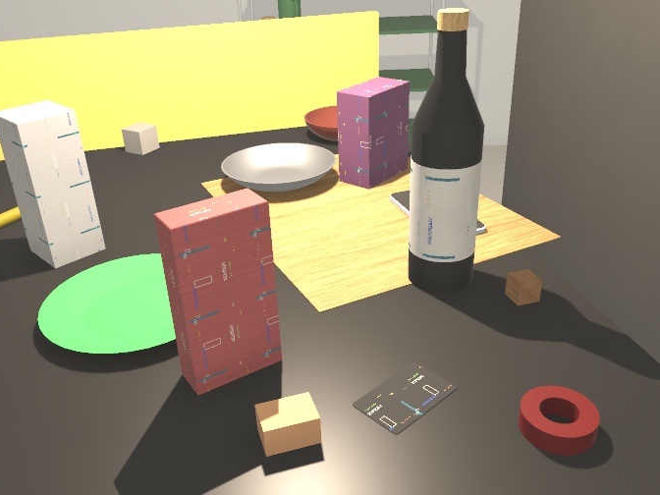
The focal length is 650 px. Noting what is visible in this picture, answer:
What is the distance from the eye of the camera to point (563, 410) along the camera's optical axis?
56.3cm

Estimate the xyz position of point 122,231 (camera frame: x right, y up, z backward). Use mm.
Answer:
(-296, 23, -923)

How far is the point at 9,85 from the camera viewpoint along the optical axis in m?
1.207

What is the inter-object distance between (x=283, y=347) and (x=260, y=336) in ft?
0.176

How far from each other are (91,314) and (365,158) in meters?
0.473

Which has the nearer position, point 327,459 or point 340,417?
point 327,459

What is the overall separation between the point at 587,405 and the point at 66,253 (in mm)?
638

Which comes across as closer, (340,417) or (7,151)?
(340,417)

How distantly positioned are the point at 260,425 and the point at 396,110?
2.043ft

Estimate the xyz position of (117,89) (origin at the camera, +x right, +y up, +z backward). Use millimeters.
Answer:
(-413, 306, -1258)

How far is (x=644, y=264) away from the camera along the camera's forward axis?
1.084 m

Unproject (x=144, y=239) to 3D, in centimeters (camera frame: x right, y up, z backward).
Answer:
(-25.7, 1.2, -89.8)

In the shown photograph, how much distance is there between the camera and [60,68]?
1.216 m

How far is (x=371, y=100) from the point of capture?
960 millimetres

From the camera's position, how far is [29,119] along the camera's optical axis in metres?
0.756

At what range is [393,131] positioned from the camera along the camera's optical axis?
1026 mm

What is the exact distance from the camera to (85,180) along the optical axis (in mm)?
824

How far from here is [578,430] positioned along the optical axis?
20.67 inches

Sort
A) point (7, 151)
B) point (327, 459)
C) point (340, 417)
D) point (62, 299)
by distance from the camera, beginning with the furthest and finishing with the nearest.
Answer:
point (7, 151) > point (62, 299) > point (340, 417) > point (327, 459)

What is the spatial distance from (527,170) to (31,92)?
1013 millimetres

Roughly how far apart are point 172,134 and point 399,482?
988 millimetres

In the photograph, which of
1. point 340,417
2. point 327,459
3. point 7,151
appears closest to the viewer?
point 327,459
